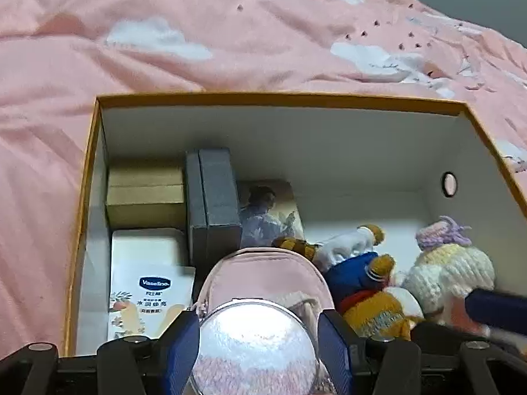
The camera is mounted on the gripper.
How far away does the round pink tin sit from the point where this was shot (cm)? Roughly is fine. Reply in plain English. It's 22 cm away.
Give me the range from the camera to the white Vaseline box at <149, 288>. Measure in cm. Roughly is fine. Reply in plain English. The camera is 28 cm from the white Vaseline box at <149, 288>.
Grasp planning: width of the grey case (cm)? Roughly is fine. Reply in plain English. About 3 cm, judging by the image.
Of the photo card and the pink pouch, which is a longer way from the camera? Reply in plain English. The photo card sits farther back.
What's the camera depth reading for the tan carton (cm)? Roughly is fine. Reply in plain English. The tan carton sits about 30 cm away.
